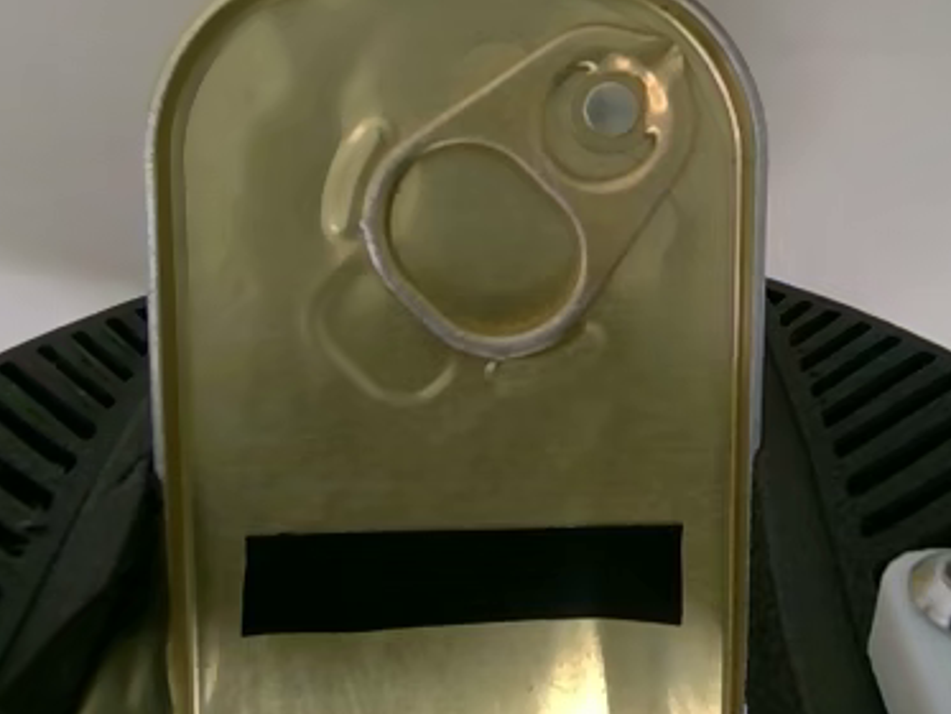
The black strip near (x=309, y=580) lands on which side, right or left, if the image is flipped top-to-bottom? left
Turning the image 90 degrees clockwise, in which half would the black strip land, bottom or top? top
